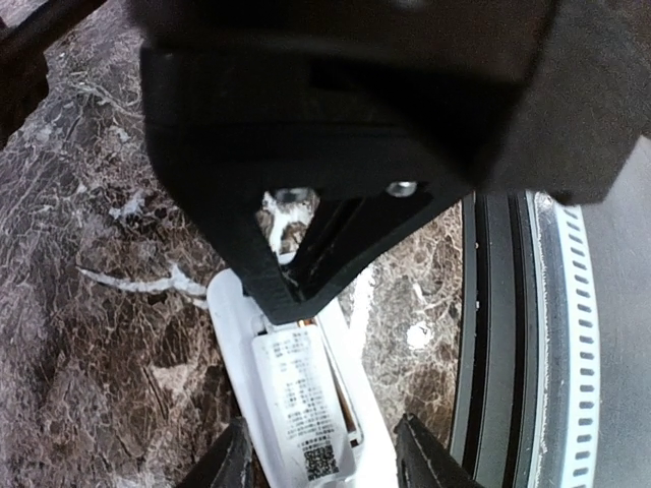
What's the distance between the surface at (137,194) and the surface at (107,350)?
Approximately 7.3 centimeters.
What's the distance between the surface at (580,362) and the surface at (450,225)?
Approximately 12.7 centimeters.
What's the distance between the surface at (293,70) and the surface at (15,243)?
Approximately 16.6 centimeters.
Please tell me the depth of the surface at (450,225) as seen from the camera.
Roughly 18.6 centimeters from the viewpoint.
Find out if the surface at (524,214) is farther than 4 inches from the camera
yes
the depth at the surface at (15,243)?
The surface at (15,243) sits about 12.3 centimeters away.
